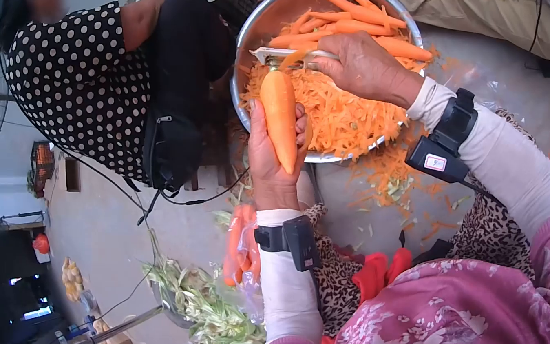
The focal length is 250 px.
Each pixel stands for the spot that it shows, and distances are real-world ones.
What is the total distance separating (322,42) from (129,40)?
1.349 ft

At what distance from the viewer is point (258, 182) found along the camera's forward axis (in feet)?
1.087

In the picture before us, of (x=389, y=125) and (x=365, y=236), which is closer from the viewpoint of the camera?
(x=389, y=125)

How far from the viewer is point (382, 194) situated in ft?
2.255

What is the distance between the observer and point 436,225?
0.629 meters

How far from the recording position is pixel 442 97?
0.659 ft

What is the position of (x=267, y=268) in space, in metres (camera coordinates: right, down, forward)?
(-0.013, 0.136, 0.334)

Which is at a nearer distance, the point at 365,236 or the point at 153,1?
the point at 153,1

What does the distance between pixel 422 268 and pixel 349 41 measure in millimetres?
325

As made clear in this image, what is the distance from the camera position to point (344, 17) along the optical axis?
610 mm

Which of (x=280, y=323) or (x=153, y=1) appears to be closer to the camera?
(x=280, y=323)

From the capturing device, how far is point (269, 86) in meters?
0.302

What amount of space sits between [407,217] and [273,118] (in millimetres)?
567

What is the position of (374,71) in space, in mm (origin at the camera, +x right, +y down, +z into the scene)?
(103, -104, 230)

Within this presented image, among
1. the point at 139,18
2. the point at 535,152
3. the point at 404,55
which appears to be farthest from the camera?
the point at 404,55

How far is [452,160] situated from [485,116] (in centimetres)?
6.1

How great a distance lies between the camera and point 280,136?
12.33 inches

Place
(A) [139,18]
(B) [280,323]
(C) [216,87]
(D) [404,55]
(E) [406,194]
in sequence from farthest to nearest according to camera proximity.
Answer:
(C) [216,87] → (E) [406,194] → (D) [404,55] → (A) [139,18] → (B) [280,323]

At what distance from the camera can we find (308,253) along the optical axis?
11.75 inches

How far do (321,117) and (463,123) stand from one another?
42.2 cm

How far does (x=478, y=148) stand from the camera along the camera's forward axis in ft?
0.635

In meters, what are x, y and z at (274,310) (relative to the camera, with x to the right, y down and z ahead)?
(-0.006, 0.197, 0.316)

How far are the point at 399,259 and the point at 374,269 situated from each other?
0.235 feet
